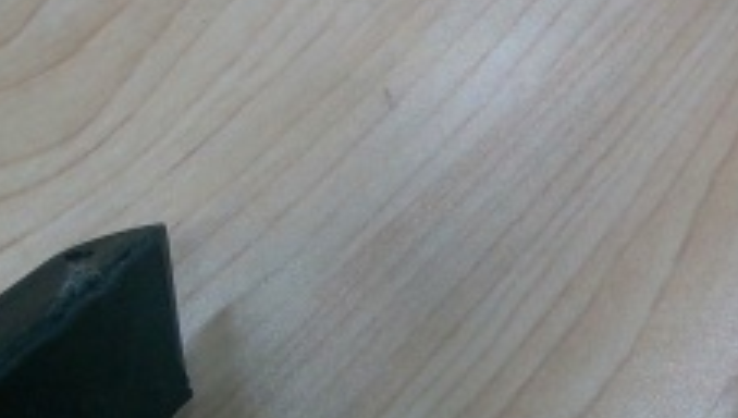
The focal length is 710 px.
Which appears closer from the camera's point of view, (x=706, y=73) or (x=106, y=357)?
(x=106, y=357)

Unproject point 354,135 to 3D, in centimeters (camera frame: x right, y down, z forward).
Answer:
(-0.2, -1.2, 11.4)

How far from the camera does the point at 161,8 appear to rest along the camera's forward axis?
13.0 centimetres

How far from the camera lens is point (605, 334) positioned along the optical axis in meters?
0.095

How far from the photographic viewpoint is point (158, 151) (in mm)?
116

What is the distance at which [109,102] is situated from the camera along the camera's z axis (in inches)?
4.77

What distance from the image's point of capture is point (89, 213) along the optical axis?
112mm

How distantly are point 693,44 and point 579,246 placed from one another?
44 mm

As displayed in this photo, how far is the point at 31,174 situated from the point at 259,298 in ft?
0.141

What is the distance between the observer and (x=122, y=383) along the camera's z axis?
0.077 m

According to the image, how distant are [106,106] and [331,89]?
0.036 metres

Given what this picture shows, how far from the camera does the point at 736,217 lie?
0.100m

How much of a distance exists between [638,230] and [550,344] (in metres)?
0.022

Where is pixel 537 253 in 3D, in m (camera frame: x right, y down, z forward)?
(0.025, 0.006, 0.101)

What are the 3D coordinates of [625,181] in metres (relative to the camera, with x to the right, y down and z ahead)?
(0.039, -0.004, 0.105)

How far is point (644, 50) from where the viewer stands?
11.6 centimetres

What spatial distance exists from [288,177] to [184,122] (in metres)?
0.020

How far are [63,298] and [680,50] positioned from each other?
0.099 meters

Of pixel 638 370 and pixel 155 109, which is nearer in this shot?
pixel 638 370

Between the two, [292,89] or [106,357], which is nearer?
[106,357]

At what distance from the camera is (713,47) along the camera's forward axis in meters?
0.115
